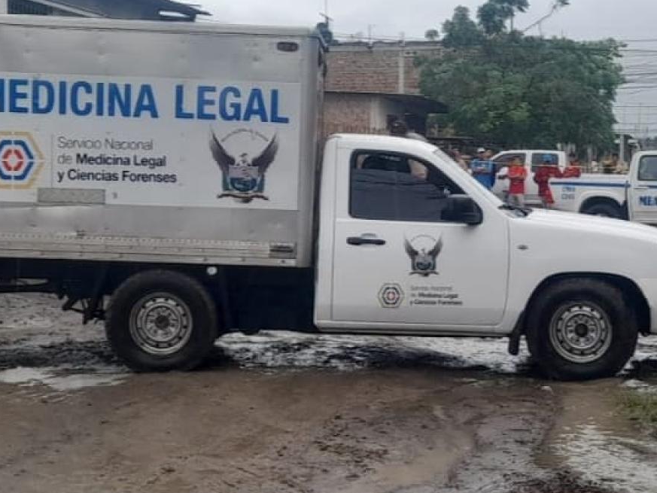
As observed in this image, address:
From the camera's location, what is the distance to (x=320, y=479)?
639 centimetres

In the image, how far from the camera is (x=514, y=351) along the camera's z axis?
9193 millimetres

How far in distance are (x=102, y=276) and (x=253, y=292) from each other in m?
1.24

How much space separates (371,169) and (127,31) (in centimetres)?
222

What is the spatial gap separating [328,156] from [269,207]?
0.63 meters

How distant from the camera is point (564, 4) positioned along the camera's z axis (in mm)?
41348

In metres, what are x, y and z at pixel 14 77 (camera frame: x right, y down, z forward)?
(-2.48, -1.33, 9.04)

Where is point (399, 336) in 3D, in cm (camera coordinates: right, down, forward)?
(58, 74, 950)

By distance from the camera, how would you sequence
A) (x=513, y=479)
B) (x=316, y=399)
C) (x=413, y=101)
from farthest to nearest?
(x=413, y=101) > (x=316, y=399) > (x=513, y=479)

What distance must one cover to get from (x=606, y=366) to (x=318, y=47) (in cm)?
340

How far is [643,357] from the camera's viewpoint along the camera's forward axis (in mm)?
10332

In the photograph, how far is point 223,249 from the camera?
29.9 ft

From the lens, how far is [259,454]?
6.87m

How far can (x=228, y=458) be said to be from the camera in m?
6.79

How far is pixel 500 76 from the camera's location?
3652cm

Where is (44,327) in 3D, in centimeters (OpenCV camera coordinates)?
(-296, 84, 1191)

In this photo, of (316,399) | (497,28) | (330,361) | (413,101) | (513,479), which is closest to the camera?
(513,479)

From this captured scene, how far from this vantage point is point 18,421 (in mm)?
7659

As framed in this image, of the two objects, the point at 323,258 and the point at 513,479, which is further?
the point at 323,258

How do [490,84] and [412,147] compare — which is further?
[490,84]

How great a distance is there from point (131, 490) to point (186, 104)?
3.79 metres

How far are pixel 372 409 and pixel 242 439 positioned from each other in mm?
1185

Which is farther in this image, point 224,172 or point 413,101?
point 413,101
